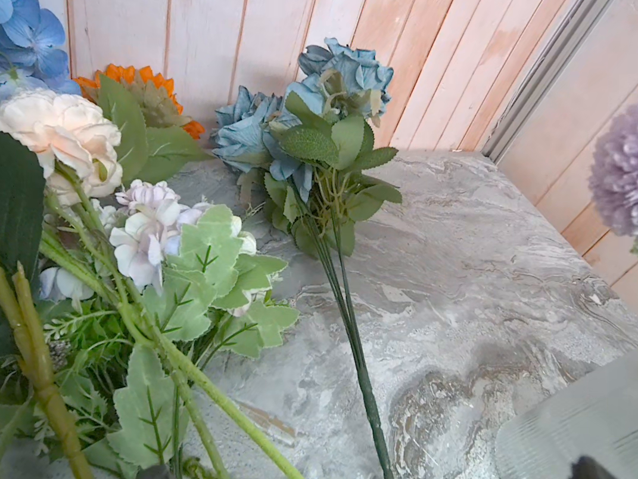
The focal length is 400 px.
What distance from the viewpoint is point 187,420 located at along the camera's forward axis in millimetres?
251

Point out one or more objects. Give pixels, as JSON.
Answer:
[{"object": "clear glass vase", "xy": [601, 442]}]

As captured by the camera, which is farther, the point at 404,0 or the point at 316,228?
the point at 404,0

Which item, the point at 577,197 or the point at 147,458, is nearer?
the point at 147,458

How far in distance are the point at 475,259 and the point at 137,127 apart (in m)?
0.400

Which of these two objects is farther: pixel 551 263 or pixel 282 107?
pixel 551 263

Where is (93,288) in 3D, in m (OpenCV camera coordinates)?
(-0.130, 0.027, 0.254)

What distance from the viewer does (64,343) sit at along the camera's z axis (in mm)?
239

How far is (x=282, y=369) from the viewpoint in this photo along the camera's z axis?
0.319 m

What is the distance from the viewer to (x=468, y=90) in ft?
2.173

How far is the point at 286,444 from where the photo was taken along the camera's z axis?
28.2 cm

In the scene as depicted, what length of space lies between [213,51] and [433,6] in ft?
0.956

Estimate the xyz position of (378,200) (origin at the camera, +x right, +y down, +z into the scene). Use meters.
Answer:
(0.063, -0.037, 0.409)

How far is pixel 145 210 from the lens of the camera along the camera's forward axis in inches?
10.70

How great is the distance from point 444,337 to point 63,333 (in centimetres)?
31.5

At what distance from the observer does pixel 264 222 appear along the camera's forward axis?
1.380 ft

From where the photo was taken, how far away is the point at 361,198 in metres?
0.395

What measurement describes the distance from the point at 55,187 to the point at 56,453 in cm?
14.3
